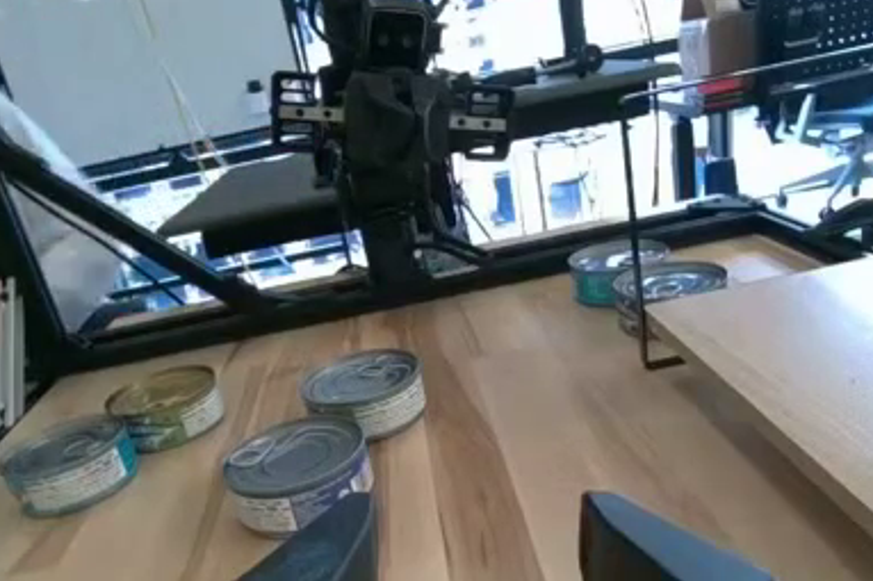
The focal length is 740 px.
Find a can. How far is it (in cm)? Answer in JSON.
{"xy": [297, 470], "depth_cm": 41.6}
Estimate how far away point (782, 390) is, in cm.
36.9
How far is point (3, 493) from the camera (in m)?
0.54
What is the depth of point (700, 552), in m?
0.08
